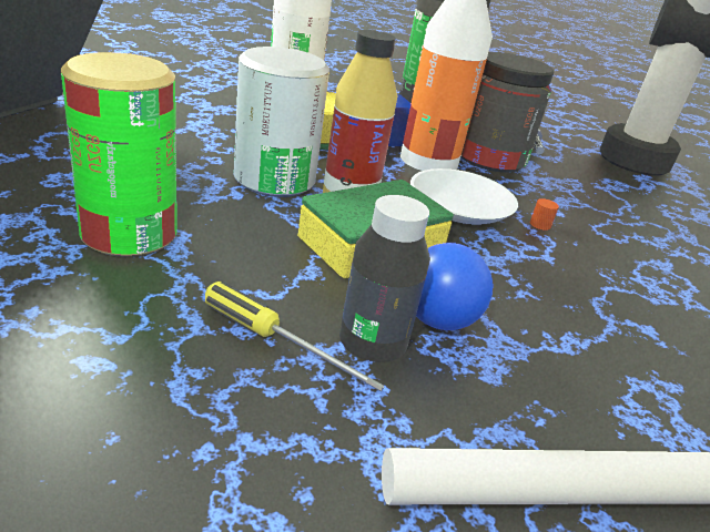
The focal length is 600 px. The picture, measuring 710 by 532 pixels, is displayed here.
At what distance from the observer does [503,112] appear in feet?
1.988

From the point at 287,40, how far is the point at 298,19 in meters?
0.025

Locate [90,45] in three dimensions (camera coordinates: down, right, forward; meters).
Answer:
(-0.296, -0.356, 0.801)

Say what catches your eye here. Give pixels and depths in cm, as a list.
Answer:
- jar (507,112): 60.5 cm
- cap (544,214): 53.6 cm
- ball (455,287): 36.0 cm
- bottle (386,280): 32.7 cm

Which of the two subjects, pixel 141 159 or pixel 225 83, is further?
pixel 225 83

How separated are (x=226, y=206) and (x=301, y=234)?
75 millimetres

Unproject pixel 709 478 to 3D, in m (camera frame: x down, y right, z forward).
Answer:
(0.104, 0.173, 0.291)

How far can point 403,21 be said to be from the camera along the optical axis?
4.240 feet

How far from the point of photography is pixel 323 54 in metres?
0.651

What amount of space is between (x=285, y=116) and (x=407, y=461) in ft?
0.995

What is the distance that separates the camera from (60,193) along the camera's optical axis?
46.8cm

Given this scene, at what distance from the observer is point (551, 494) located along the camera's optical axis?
0.909ft

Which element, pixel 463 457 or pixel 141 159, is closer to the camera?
pixel 463 457

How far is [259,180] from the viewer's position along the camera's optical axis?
0.506 metres

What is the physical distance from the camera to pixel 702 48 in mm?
641

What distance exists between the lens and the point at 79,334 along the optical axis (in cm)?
34.0

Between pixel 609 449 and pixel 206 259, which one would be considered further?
pixel 206 259

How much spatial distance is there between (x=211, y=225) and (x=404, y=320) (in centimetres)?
19.2
